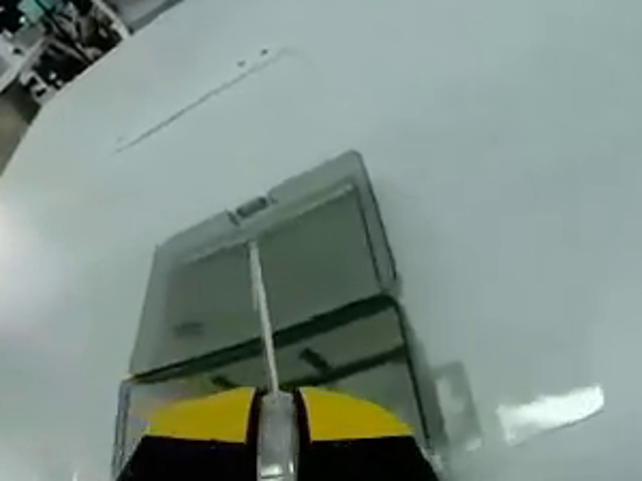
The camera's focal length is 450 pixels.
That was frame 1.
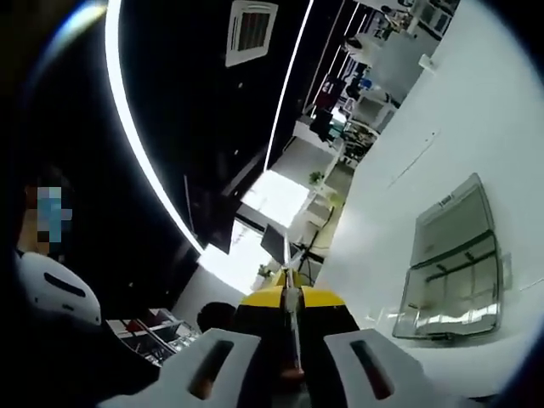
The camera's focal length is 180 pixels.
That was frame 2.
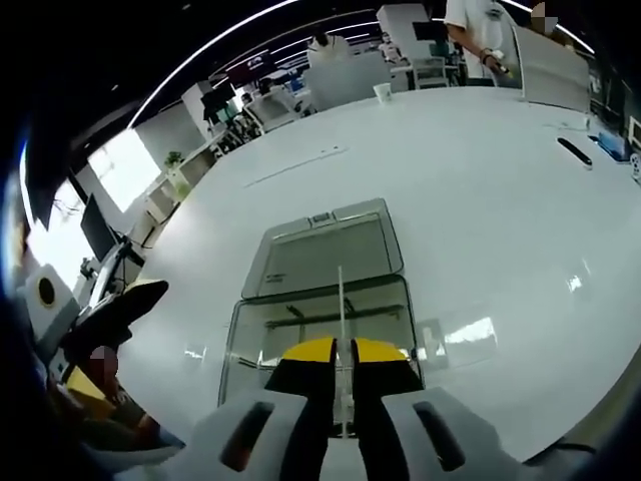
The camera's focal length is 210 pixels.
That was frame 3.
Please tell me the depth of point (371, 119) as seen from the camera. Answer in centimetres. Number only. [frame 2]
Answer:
187.3
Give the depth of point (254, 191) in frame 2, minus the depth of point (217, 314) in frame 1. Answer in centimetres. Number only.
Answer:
503.9
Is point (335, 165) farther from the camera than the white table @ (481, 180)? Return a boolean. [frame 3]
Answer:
true
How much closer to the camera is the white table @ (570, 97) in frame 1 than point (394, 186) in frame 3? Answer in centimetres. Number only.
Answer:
4.5
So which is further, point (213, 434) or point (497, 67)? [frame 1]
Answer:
point (497, 67)
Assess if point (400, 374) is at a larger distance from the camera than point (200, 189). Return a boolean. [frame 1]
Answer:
false
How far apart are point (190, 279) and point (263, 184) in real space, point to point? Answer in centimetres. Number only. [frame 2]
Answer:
343.7
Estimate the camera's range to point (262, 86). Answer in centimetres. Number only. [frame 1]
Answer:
46.5
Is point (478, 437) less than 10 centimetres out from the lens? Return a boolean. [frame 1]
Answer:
false
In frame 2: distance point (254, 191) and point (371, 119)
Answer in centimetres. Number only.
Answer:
402.8
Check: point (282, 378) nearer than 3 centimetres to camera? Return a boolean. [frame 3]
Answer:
false
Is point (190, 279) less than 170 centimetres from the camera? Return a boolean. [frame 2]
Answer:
false
